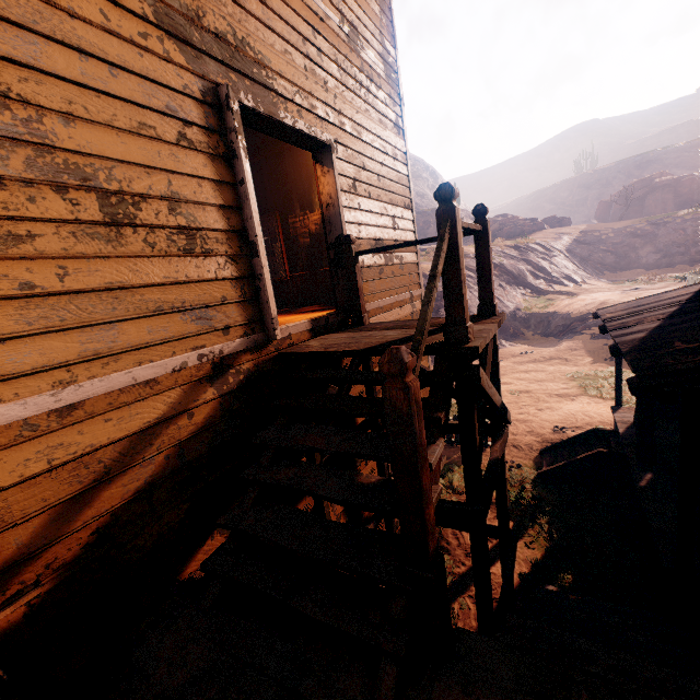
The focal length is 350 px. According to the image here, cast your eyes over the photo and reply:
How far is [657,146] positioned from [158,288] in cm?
10531

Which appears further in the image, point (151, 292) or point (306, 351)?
point (306, 351)

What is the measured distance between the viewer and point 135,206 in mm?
2508

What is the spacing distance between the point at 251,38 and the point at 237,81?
565mm

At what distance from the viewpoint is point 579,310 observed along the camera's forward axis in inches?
864

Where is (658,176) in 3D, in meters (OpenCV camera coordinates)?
(39.40, -22.10, 44.62)

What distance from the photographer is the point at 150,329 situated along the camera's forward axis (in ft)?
8.45

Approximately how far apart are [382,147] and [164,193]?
457 cm

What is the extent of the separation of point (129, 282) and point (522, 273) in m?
30.5

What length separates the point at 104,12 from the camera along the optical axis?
237 centimetres

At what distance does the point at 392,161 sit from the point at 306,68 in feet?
8.23

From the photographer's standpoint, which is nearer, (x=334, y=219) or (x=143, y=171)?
(x=143, y=171)

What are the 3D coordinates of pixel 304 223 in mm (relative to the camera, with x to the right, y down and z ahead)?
(-1118, -3110, 8617)

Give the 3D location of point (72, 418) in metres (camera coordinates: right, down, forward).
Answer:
(-1.70, 0.42, 2.15)

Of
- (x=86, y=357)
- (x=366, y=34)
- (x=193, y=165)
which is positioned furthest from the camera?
(x=366, y=34)

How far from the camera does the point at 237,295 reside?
10.7ft

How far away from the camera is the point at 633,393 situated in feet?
14.6

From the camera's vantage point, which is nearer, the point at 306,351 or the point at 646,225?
the point at 306,351

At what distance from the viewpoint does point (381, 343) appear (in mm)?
3184

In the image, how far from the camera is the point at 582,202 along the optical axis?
66.2 m

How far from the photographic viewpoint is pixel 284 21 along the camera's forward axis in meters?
3.97

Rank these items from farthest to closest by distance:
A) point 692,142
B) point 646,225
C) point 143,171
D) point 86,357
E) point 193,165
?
point 692,142
point 646,225
point 193,165
point 143,171
point 86,357

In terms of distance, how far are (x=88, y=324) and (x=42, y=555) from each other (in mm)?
1366
